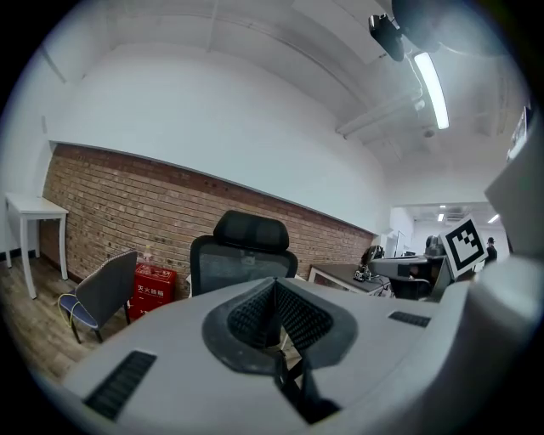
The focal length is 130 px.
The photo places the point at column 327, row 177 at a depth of 4.9 ft.
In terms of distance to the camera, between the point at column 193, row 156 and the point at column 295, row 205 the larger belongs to the point at column 295, row 205.
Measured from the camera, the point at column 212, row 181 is 3.5 ft away.
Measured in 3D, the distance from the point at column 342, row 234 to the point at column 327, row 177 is 3.0 ft.
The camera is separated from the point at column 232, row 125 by 3.2 ft.
